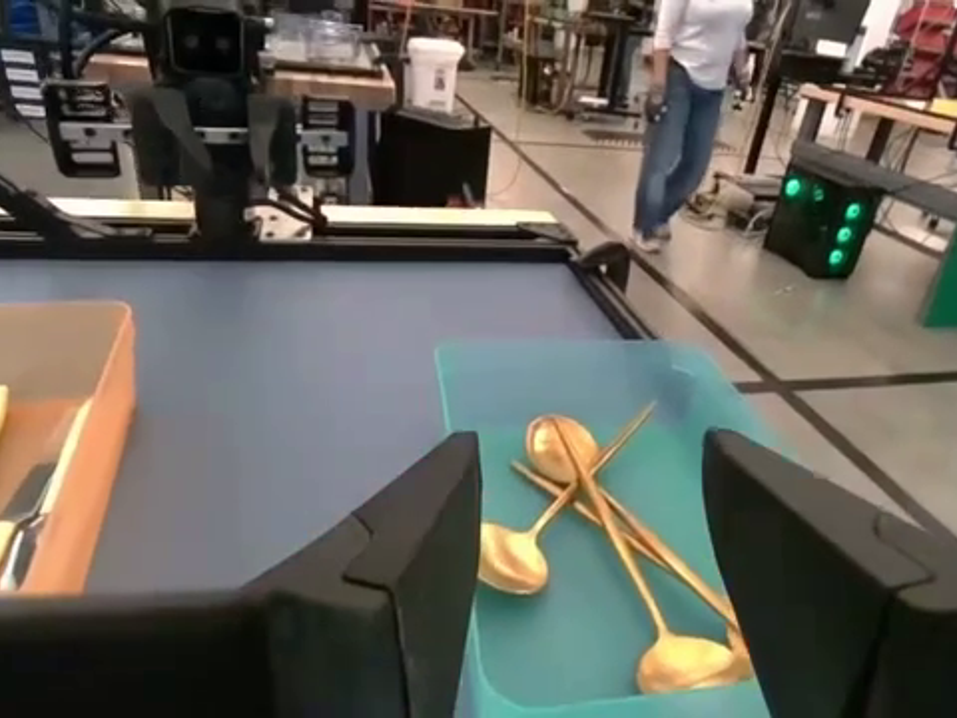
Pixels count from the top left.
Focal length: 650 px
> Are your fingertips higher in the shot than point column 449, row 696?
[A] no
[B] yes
B
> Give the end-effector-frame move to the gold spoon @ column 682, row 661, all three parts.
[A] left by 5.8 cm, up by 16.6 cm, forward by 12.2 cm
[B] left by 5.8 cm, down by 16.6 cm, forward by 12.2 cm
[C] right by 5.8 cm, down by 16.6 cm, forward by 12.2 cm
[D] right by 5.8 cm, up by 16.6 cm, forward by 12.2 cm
C
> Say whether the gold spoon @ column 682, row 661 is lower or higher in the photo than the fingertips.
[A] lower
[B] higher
A
